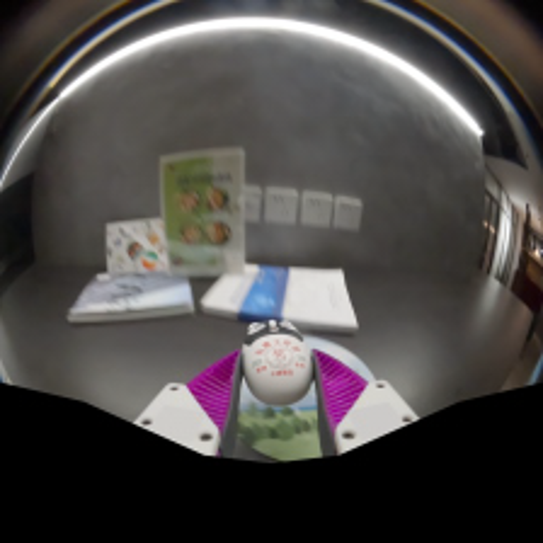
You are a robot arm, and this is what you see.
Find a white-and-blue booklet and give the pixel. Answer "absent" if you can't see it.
(x=287, y=294)
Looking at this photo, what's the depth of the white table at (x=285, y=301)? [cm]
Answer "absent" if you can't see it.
absent
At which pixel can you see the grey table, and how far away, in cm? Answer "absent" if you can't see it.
(x=413, y=340), 34.0 cm
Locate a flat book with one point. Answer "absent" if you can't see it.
(x=134, y=296)
